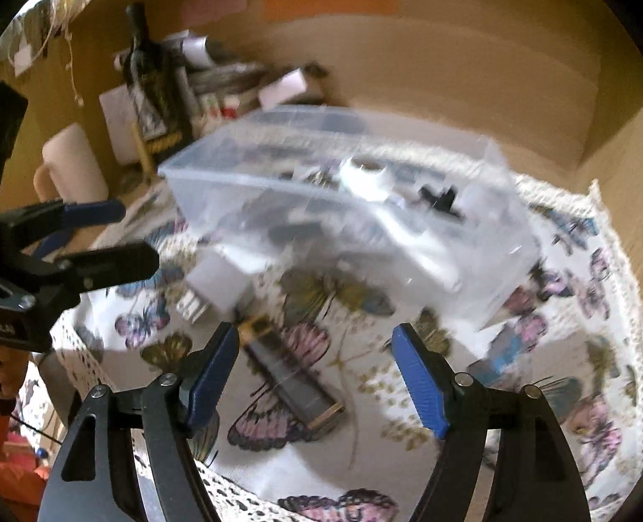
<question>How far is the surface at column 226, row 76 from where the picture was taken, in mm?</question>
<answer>258 mm</answer>
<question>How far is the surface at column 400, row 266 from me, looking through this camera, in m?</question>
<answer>0.143 m</answer>
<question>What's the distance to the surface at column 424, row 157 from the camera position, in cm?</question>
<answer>28.9 cm</answer>
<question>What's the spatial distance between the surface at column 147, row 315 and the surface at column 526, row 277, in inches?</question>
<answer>12.2 in</answer>
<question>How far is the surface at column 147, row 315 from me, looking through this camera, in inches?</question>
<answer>6.4 in</answer>
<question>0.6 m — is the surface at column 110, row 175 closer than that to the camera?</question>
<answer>Yes</answer>
